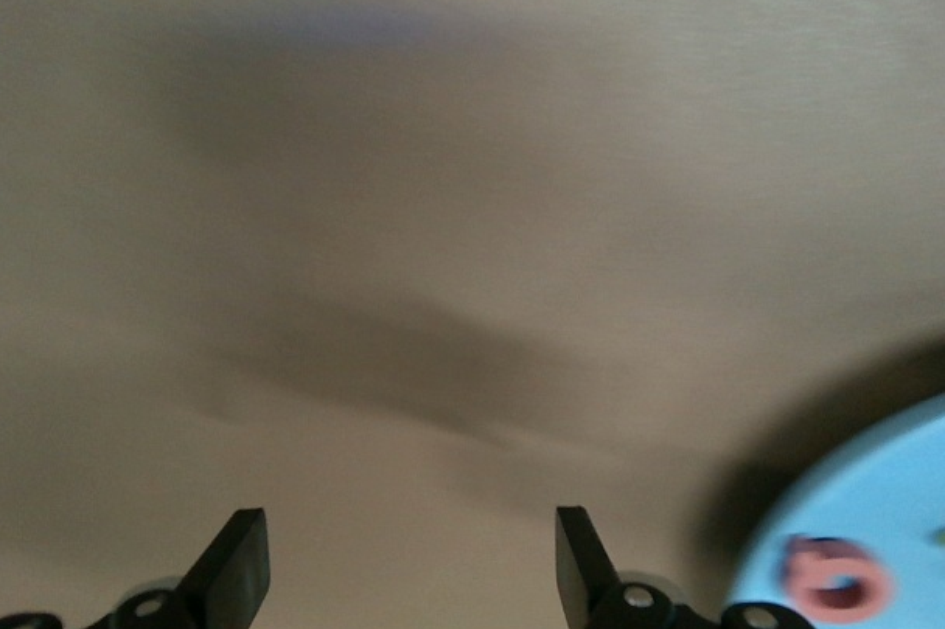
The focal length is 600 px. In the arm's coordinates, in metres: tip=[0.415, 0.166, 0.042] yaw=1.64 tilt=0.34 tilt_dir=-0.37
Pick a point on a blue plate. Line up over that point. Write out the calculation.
Blue plate: pixel (900, 503)
Where the gripper would land: (437, 425)
Gap right in the image ≈ 0.150 m
Gap up in the image ≈ -0.015 m
Image right, in the arm's axes = (cos(yaw), sin(yaw)) = (cos(1.64), sin(1.64)) = (-0.069, 0.998)
Image up, in the arm's axes = (-sin(yaw), cos(yaw)) = (-0.998, -0.069)
Move = gap right × image right + gap up × image up = 0.150 × (-0.069, 0.998) + (-0.015) × (-0.998, -0.069) = (0.005, 0.151) m
Target = tip + move = (0.415, 0.166) + (0.005, 0.151) = (0.420, 0.317) m
Distance to move = √(0.005² + 0.151²) = 0.151 m
Lined up already (within 0.02 m)? 0.151 ≥ 0.02, so no
